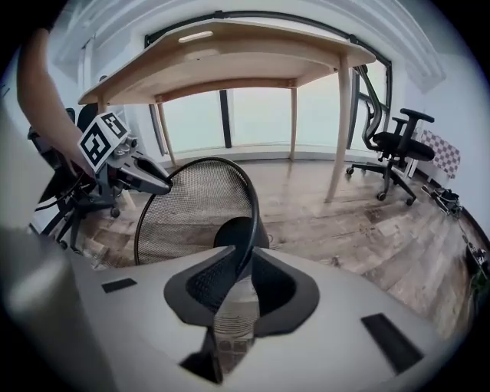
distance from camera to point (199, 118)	45 inches
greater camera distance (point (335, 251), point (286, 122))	Point (286, 122)
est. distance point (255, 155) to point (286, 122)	24 inches
